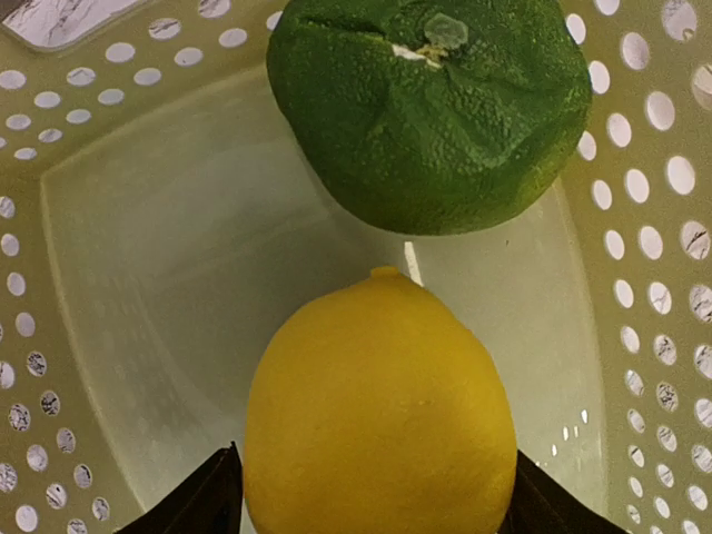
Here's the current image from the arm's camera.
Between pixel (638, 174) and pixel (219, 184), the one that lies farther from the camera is pixel (219, 184).
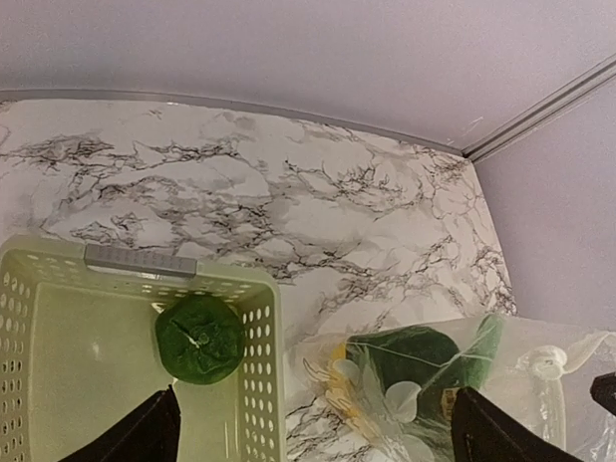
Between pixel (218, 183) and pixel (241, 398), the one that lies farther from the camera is pixel (218, 183).
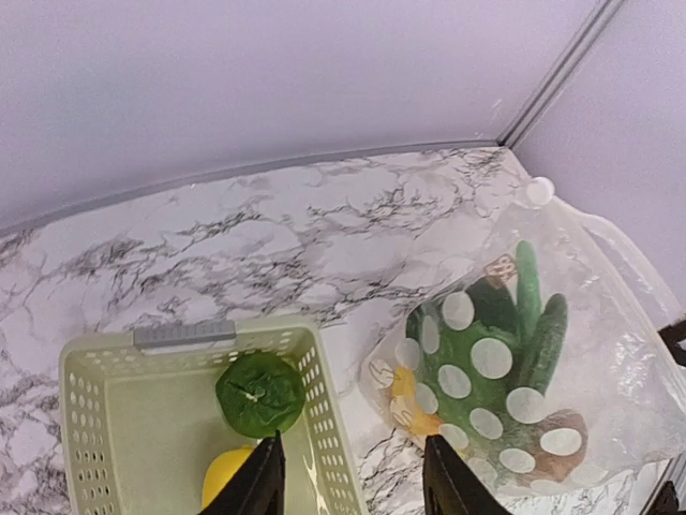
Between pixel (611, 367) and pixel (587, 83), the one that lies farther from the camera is pixel (587, 83).
